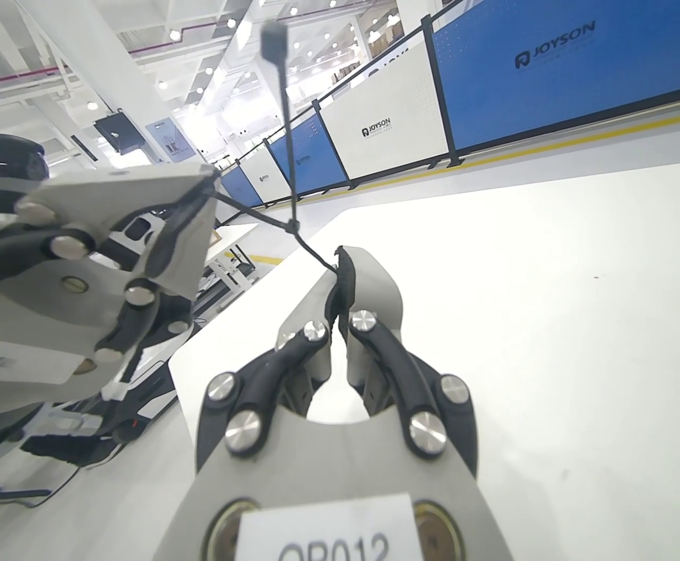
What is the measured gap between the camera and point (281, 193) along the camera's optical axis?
12.992 ft

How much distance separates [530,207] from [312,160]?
323.5 centimetres

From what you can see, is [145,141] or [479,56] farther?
[145,141]

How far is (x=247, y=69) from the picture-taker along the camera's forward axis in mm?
4833

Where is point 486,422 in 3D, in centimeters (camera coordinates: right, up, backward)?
(10.8, -11.7, -18.2)

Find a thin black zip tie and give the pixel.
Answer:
(287, 143)

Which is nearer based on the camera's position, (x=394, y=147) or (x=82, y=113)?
(x=394, y=147)

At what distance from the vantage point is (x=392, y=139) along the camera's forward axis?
2.426 meters

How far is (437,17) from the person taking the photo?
65.97 inches

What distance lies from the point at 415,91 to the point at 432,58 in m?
0.237

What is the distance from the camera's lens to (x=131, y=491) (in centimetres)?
113.8

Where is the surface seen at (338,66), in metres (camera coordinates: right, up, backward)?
(-0.129, 4.340, -5.106)

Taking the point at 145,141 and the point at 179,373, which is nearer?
the point at 179,373

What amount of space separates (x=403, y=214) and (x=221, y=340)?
17.40 inches

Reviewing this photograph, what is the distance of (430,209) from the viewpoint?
48.2cm

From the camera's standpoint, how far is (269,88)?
505.2 cm

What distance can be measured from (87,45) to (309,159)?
348.1 centimetres

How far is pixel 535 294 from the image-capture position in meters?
0.245
